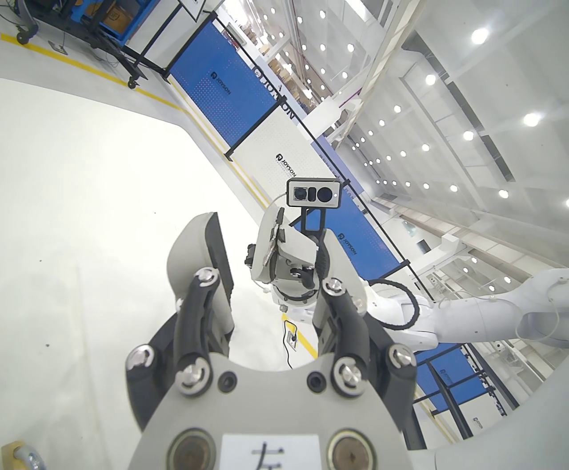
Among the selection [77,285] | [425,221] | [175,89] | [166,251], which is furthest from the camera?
[425,221]

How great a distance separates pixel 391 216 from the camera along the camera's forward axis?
6350 mm

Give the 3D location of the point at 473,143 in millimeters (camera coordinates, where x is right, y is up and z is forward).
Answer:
(3958, 1831, 3991)

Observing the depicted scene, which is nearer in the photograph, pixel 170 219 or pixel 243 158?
pixel 170 219

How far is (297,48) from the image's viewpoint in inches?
235.59

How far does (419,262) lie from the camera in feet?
17.556

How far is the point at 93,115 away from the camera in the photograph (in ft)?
1.166

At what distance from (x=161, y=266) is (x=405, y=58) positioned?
233.59 inches

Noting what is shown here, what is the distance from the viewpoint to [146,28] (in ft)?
7.333

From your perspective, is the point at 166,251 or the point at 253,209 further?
the point at 253,209

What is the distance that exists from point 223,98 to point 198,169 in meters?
2.962

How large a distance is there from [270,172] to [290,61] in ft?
17.353

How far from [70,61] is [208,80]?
5.793ft

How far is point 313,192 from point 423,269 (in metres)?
6.254

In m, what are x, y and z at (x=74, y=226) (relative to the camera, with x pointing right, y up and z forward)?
(-0.235, 0.010, 0.235)

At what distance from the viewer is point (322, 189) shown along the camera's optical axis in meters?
0.256

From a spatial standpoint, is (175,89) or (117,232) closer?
(117,232)

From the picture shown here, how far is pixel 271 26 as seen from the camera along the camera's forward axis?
5.654 meters

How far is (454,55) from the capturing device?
304.4cm

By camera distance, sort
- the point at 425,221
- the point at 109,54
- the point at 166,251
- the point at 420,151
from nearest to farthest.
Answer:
the point at 166,251 < the point at 109,54 < the point at 420,151 < the point at 425,221

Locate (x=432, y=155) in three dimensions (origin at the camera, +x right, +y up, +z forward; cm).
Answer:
(389.8, 200.3, 512.6)

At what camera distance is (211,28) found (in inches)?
104.58

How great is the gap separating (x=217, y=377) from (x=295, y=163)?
10.510 feet
